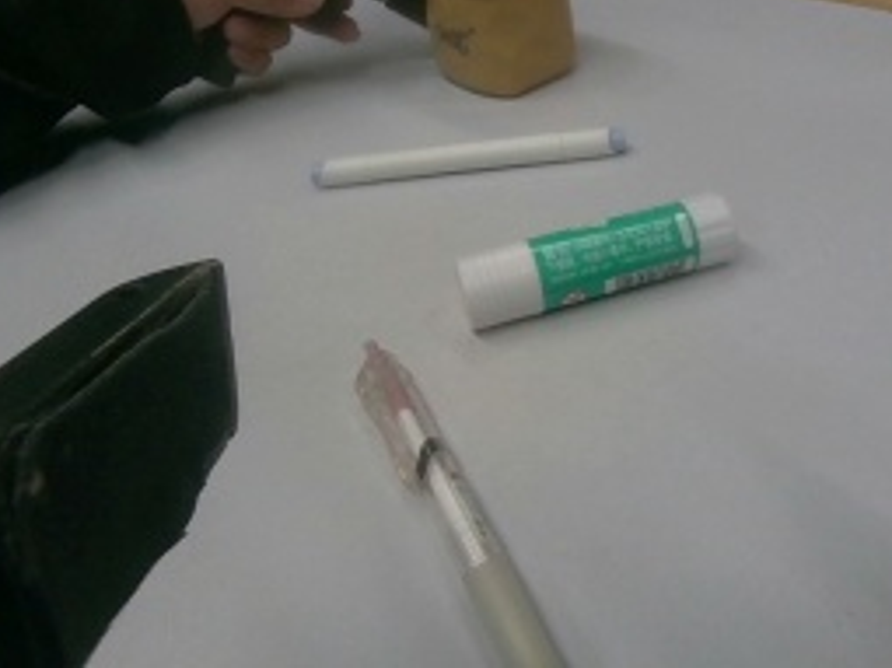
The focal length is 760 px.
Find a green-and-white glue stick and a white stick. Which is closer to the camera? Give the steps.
Green-and-white glue stick: pixel (596, 257), depth ≈ 25.3 cm
White stick: pixel (466, 155), depth ≈ 34.6 cm
Comparison: 25.3 < 34.6
Answer: green-and-white glue stick
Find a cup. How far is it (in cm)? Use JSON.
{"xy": [501, 1], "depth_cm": 38.4}
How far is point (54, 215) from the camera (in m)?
0.372
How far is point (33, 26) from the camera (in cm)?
36.4
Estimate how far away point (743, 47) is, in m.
0.428
